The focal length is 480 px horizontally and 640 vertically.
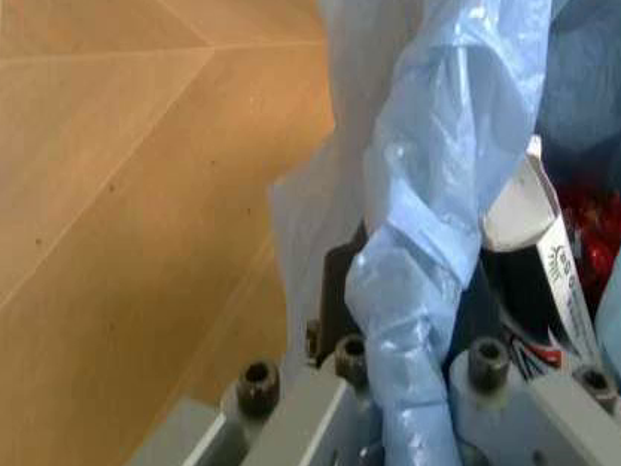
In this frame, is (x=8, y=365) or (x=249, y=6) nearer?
(x=8, y=365)

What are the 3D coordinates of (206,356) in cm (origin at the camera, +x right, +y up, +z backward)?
(-8.4, -7.6, -40.1)

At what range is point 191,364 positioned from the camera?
0.397 metres

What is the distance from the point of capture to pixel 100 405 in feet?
1.243

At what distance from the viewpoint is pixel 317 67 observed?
0.515m

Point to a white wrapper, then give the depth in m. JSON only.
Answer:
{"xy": [544, 234], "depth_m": 0.146}

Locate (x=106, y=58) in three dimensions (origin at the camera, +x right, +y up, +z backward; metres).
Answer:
(-0.195, 0.126, -0.483)

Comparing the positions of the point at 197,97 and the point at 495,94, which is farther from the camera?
the point at 197,97

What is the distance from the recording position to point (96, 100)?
0.466 meters

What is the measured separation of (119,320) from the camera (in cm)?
40.2

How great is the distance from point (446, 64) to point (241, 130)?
0.395m

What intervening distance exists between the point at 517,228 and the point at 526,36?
0.064 meters

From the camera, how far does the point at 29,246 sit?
41.3cm

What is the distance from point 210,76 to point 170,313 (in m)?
0.187

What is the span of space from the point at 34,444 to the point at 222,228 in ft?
0.606

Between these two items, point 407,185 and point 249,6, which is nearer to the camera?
point 407,185

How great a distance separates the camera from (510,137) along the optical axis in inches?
3.97

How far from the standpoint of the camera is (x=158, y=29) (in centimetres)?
50.3

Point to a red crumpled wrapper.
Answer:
[596, 225]
